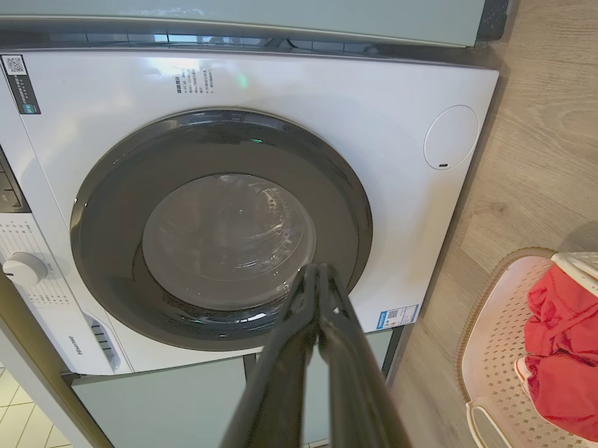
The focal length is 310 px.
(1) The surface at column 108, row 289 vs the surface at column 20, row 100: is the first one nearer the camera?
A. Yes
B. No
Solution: B
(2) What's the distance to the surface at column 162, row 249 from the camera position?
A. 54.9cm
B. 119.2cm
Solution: A
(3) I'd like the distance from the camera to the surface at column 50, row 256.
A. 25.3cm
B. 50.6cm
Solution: B
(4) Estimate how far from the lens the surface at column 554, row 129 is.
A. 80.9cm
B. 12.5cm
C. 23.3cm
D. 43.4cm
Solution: D
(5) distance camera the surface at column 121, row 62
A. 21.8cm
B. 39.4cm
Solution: B
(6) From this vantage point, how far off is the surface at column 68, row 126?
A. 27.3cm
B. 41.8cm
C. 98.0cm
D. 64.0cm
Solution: B
